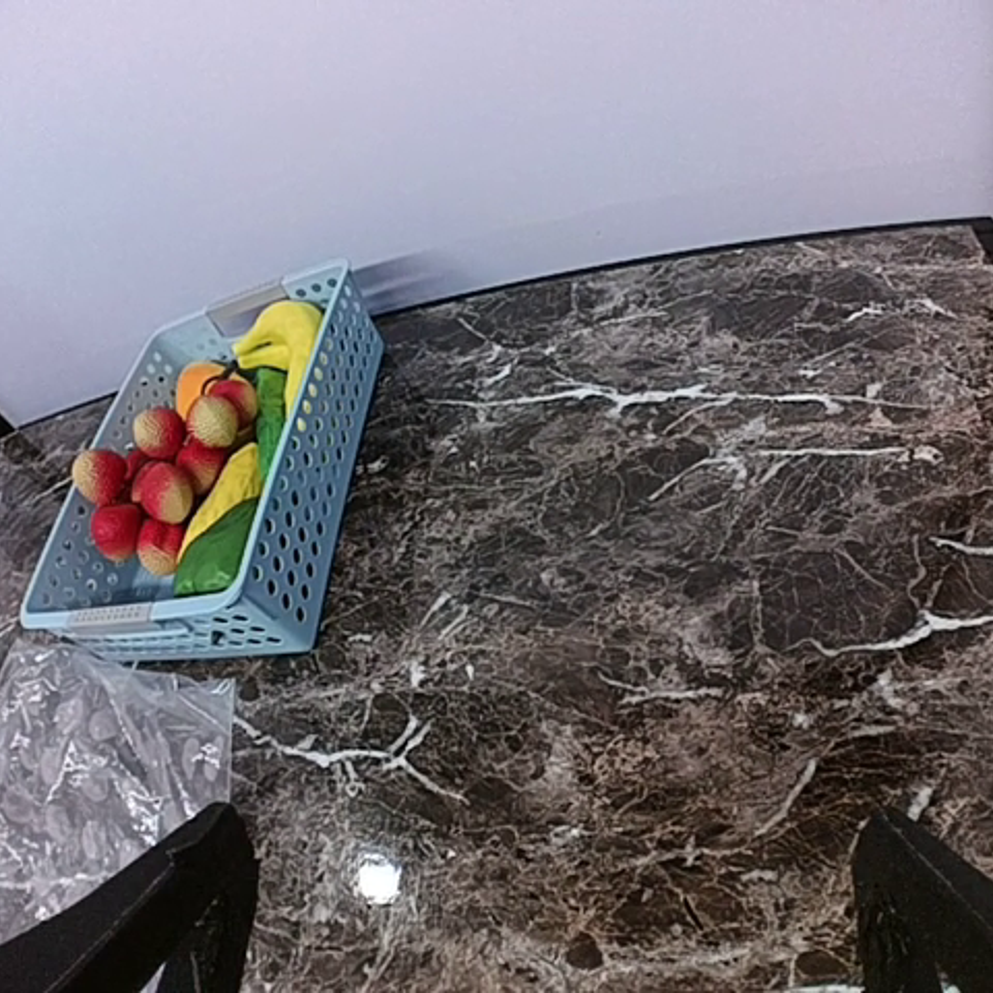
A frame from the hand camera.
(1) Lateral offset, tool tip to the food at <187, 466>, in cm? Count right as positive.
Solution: -24.4
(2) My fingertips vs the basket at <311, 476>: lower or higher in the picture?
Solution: lower
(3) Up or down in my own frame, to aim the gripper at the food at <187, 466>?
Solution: down
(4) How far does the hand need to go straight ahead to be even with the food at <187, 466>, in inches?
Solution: 13.1
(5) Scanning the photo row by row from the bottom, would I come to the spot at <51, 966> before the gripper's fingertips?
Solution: yes
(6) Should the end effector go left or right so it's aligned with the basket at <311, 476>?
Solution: left
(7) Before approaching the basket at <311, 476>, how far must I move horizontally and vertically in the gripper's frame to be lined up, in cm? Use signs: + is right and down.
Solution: (-14.8, 8.0)
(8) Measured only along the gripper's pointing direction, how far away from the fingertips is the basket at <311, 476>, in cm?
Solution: 31.8
